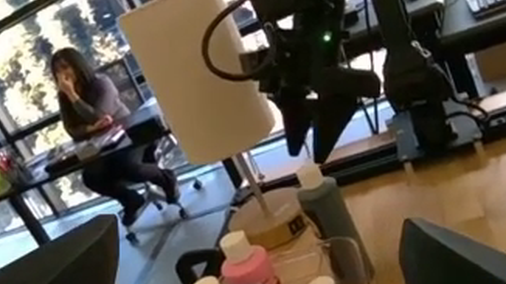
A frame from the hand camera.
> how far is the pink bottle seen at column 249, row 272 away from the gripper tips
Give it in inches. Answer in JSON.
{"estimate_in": 15.7}
